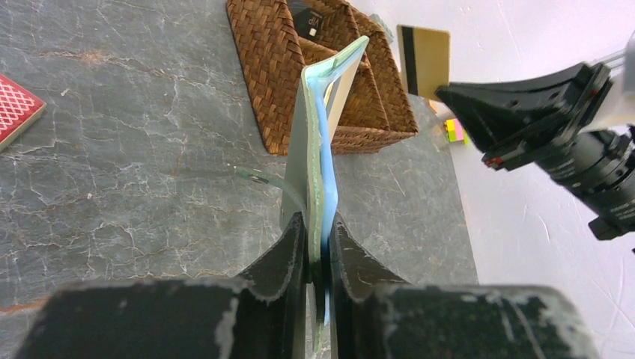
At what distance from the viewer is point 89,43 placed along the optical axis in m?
0.234

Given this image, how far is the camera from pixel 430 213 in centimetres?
65.4

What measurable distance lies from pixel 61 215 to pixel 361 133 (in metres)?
0.283

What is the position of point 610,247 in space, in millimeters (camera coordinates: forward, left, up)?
(666, -599, -141)

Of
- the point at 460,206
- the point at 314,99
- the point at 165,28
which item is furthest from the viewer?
the point at 460,206

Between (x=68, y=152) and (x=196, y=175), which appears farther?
(x=196, y=175)

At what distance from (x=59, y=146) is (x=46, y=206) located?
0.129ft

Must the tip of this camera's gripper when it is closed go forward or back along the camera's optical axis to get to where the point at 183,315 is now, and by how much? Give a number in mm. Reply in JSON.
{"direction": "back", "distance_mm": 116}

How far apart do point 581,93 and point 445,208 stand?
515mm

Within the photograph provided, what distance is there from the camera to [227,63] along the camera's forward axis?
0.337 meters

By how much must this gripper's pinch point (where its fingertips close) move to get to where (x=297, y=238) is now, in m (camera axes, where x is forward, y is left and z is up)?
(-0.039, 0.007, -0.001)

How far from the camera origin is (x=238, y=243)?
0.283m

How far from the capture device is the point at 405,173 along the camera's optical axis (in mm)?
617

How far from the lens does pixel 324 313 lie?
0.118 meters

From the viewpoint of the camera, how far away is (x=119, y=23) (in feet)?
0.841

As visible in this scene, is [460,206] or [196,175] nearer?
[196,175]

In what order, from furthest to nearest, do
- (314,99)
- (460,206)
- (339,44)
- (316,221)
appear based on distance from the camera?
(460,206), (339,44), (314,99), (316,221)

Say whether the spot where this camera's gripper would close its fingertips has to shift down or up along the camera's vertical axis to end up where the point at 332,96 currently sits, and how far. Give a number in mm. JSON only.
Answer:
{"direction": "up", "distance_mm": 59}

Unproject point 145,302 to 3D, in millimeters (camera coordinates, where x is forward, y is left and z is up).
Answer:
(34, 19, -13)

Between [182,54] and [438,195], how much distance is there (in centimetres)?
59.7

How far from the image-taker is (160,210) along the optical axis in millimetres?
238

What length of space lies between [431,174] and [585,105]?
495 millimetres

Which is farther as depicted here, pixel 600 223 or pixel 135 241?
pixel 600 223

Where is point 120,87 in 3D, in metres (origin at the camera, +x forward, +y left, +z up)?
(0.242, 0.153, 0.070)

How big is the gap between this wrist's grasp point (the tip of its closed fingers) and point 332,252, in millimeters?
43

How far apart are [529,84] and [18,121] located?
36.2 cm

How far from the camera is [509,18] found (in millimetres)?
666
